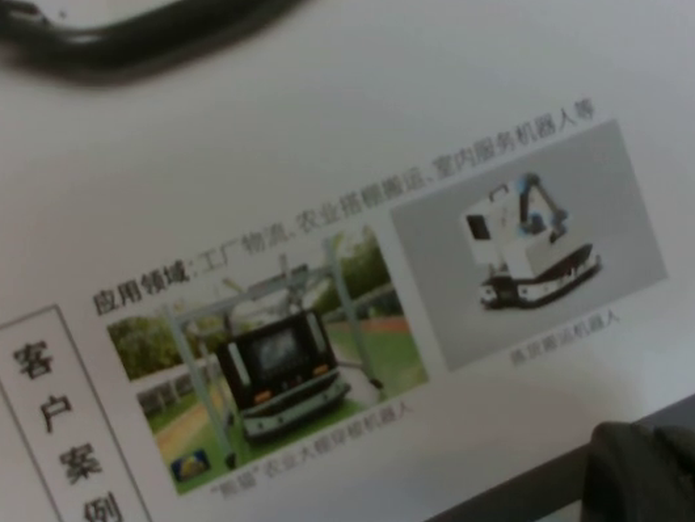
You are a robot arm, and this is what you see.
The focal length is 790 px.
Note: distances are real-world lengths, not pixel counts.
the point at (439, 363) to the point at (641, 129) dist: 0.05 meters.
camera depth of the point at (439, 363): 0.12 meters.
range the point at (337, 30) to the point at (276, 126): 0.02 meters.
the point at (641, 129) camera depth: 0.13 meters.
camera range to the point at (15, 277): 0.11 meters.
